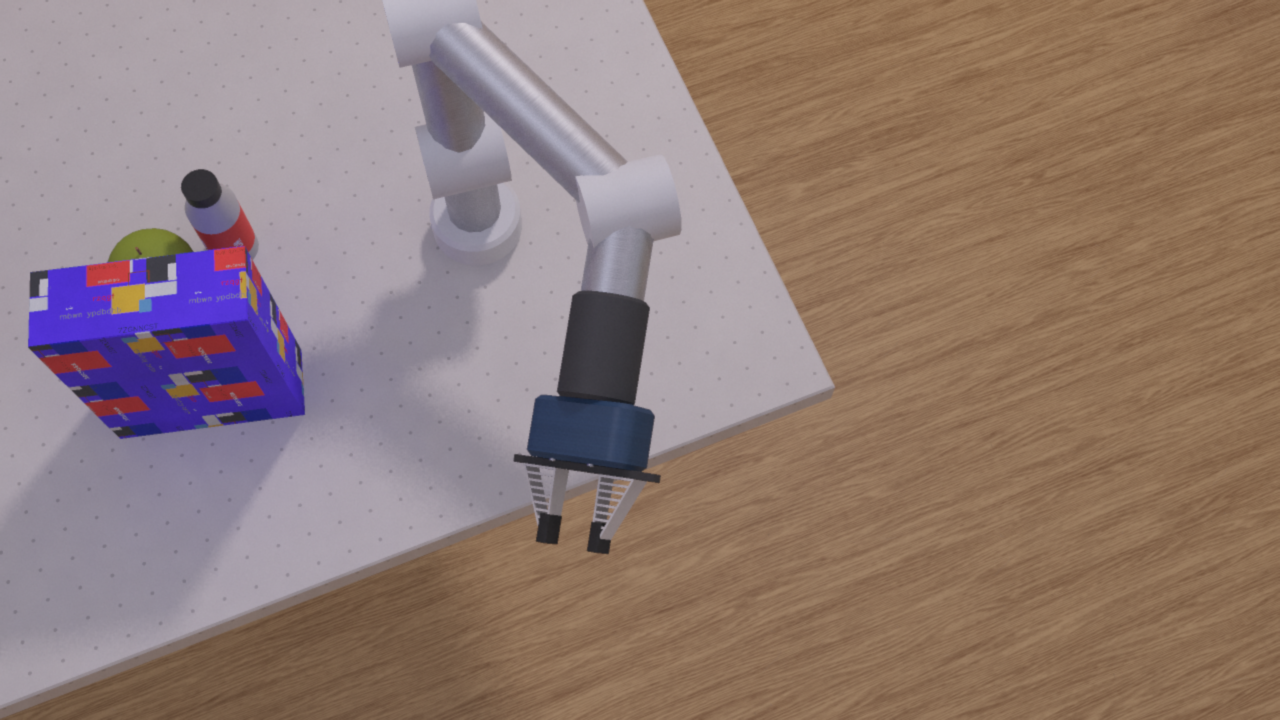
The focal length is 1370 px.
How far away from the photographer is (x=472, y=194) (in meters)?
1.139

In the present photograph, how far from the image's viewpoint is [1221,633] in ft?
6.772

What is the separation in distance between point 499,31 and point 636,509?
98.0 cm

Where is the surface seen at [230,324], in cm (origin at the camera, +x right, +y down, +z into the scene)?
(-29.5, -2.6, 98.9)

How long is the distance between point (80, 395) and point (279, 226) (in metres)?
0.253

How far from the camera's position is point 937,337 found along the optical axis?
2245 millimetres

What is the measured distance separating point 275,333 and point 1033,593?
54.61 inches

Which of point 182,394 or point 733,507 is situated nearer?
point 182,394

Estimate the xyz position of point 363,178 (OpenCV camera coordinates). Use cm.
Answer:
(-25.4, -16.6, 125.9)

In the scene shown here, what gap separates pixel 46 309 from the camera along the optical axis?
98.8 centimetres

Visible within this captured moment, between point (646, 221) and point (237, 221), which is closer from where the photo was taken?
point (646, 221)

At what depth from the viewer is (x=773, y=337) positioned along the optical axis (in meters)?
1.203

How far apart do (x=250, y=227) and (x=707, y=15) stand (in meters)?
1.453

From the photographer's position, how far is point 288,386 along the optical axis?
3.639 ft

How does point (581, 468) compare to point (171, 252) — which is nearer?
point (581, 468)

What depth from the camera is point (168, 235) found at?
1.167 meters

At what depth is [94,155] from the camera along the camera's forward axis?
1.264m
